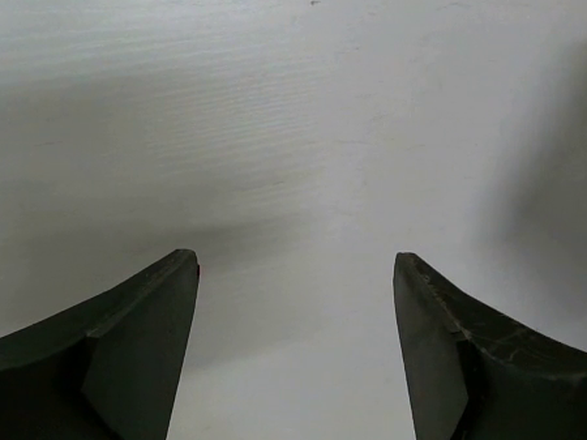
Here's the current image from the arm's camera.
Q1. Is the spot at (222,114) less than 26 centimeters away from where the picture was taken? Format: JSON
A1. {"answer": true}

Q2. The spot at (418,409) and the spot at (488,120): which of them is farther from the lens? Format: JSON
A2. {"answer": "spot at (488,120)"}

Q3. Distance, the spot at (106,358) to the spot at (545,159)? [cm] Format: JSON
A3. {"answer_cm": 26.9}

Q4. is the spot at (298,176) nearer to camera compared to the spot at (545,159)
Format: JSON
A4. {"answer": true}

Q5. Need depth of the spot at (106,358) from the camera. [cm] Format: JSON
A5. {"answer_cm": 8.9}

